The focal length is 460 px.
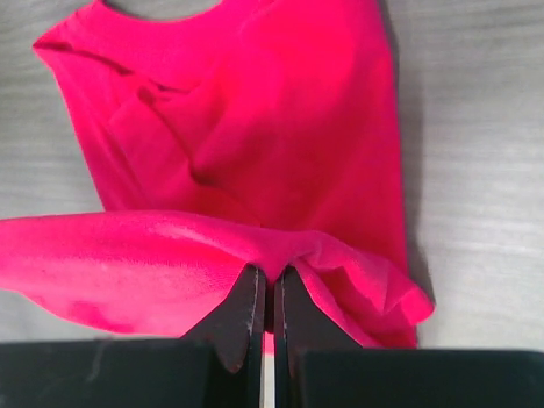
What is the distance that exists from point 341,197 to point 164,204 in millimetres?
128

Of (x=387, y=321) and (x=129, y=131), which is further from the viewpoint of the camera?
(x=129, y=131)

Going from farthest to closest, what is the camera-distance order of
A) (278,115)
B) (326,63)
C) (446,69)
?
(278,115), (326,63), (446,69)

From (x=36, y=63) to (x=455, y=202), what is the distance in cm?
32.6

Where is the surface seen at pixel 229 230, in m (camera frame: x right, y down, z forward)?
(-0.014, 0.009, 0.154)

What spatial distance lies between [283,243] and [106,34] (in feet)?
0.75

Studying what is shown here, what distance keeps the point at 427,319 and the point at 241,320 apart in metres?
0.21

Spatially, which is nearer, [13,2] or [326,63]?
[326,63]

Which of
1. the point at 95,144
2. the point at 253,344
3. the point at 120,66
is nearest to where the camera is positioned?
the point at 253,344

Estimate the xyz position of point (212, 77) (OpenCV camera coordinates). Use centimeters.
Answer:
(-3.5, -7.5, 27.3)

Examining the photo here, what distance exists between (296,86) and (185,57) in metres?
0.08

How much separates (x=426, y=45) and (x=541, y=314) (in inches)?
5.99

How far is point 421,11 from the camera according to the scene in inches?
8.28

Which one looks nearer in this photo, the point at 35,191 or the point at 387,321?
the point at 387,321

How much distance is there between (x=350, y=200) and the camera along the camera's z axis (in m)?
0.26

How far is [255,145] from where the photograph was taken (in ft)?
0.90

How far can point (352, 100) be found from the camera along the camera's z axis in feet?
0.77

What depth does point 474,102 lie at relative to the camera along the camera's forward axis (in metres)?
0.21

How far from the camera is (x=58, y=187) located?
0.41 meters

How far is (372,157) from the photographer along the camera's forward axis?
0.795 ft

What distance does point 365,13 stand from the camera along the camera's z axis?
217mm

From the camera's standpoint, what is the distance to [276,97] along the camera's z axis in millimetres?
254

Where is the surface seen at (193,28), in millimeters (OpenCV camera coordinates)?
(-46, -103, 271)
